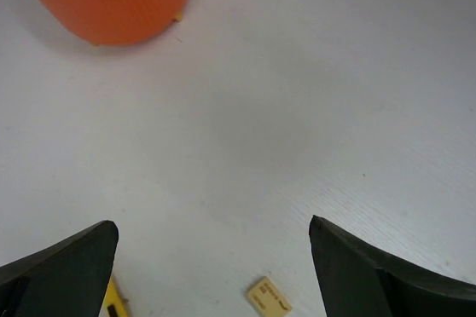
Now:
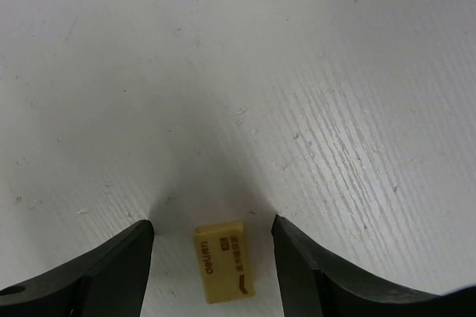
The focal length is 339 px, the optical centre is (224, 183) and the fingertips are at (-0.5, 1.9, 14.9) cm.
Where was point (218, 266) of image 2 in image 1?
[266, 303]
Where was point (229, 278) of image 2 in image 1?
[274, 307]
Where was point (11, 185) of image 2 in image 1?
[146, 306]
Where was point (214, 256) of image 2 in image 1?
[261, 298]
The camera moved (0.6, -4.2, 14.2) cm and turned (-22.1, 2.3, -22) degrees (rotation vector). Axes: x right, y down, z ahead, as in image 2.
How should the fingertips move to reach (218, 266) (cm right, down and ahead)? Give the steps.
Match in image 1: (266, 303)
Lens distortion: small
Corrected for the turn = (266, 303) rotated by (22.1, -2.3, 22) degrees = (229, 174)
Parallax in y = 174 - 266 = -92 px
Pixels from centre = 174 - 183 = -9 px
Depth = (focal length * move down - pixels from centre * move ahead) / parallax = (339 * (-4.2) - (-9) * 14.2) / (-92) = (-1423.8 - (-127.8)) / (-92) = -1296 / (-92) = 14.1 cm
Right of the camera = (x - centre x) * depth / focal length = (218 - 224) * 14.1 / 339 = -0.2 cm
Down from the camera = (y - centre y) * depth / focal length = (266 - 183) * 14.1 / 339 = 3.5 cm
Offset = (right, down, depth) - fingertips = (-0.2, 3.5, 14.1) - (-0.5, 1.9, 14.9) = (0.3, 1.6, -0.8) cm
Is that point where the fingertips would close? yes
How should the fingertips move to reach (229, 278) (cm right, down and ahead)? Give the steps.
Match in image 1: (274, 307)
Lens distortion: small
Corrected for the turn = (274, 307) rotated by (22.1, -2.3, 22) degrees = (235, 180)
Parallax in y = 180 - 278 = -98 px
Pixels from centre = 180 - 183 = -3 px
Depth = (focal length * move down - pixels from centre * move ahead) / parallax = (339 * (-4.2) - (-3) * 14.2) / (-98) = (-1423.8 - (-42.6)) / (-98) = -1381.2 / (-98) = 14.1 cm
Right of the camera = (x - centre x) * depth / focal length = (229 - 224) * 14.1 / 339 = 0.2 cm
Down from the camera = (y - centre y) * depth / focal length = (278 - 183) * 14.1 / 339 = 4.0 cm
Offset = (right, down, depth) - fingertips = (0.2, 4.0, 14.1) - (-0.5, 1.9, 14.9) = (0.7, 2.1, -0.8) cm
Is that point where the fingertips would close? yes
